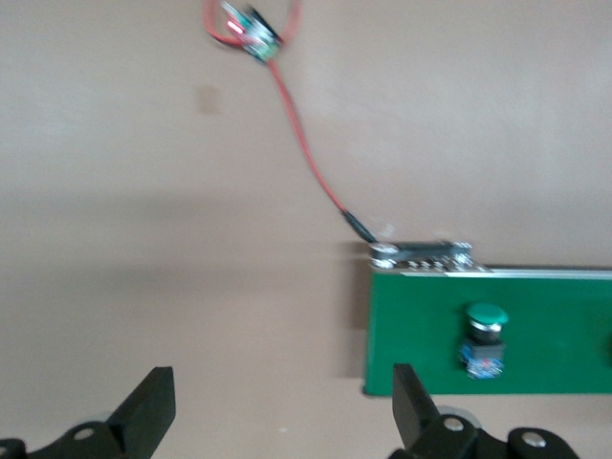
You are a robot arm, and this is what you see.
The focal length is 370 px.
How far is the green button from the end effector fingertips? approximately 32.1 centimetres
